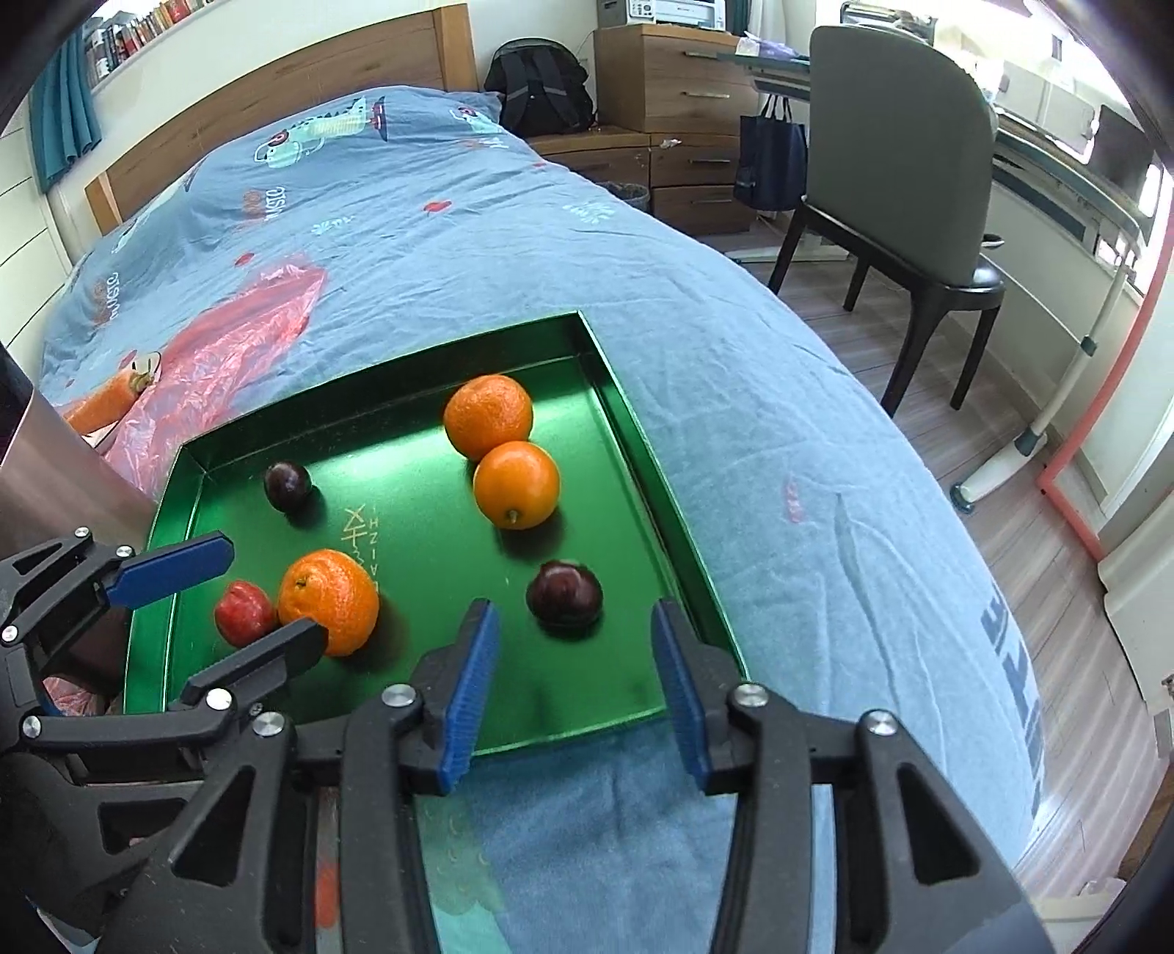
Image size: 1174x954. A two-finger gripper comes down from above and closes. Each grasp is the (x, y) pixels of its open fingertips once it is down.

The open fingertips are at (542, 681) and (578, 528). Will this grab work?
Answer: Yes

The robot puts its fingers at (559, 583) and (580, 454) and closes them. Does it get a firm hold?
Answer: No

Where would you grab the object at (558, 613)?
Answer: [[565, 655], [566, 552]]

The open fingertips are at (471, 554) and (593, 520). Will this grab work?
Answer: No

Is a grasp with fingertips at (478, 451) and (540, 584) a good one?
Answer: No

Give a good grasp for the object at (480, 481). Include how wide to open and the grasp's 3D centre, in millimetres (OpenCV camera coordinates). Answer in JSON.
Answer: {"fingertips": [[460, 523], [583, 482]], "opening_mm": 59, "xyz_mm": [-24, 5, 203]}

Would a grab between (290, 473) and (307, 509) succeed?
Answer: Yes

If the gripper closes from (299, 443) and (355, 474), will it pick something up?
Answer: No

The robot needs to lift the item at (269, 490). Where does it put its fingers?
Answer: [[257, 528], [335, 465]]

